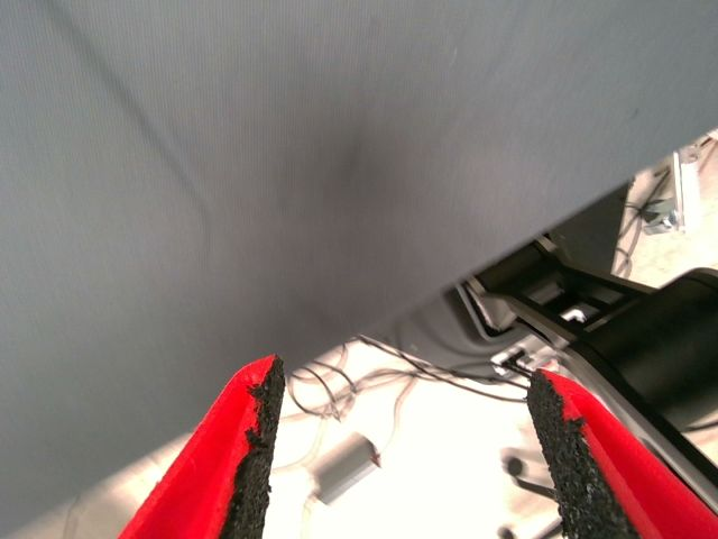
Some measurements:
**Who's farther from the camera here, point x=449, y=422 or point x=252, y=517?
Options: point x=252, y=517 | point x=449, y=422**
point x=449, y=422

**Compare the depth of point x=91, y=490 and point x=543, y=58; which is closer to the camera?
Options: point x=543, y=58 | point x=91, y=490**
point x=543, y=58

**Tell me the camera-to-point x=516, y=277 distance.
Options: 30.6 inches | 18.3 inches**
30.6 inches

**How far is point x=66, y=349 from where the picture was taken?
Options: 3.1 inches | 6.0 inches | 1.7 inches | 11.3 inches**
6.0 inches

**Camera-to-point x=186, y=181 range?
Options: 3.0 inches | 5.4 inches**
5.4 inches

